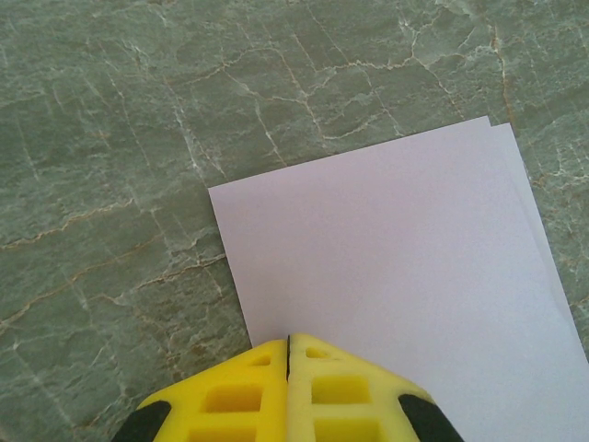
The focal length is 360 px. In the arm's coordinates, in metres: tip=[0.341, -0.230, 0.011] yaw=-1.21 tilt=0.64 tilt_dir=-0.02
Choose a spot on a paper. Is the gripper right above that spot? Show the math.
Paper: pixel (391, 250)
Where the gripper would land: (293, 354)
Gap right in the image ≈ 0.030 m
Gap up in the image ≈ 0.027 m
Image right, in the arm's axes = (cos(yaw), sin(yaw)) = (cos(-1.21), sin(-1.21)) = (0.353, -0.936)
Image up, in the arm's axes = (-sin(yaw), cos(yaw)) = (0.936, 0.353)
Move = gap right * image right + gap up * image up = 0.030 * (0.353, -0.936) + 0.027 * (0.936, 0.353) = (0.036, -0.019) m
New position = tip + move = (0.341, -0.230) + (0.036, -0.019) = (0.377, -0.249) m
Distance to move = sqrt(0.036^2 + (-0.019)^2) = 0.041 m
Lined up (within 0.02 m)? 0.041 >= 0.02, so no
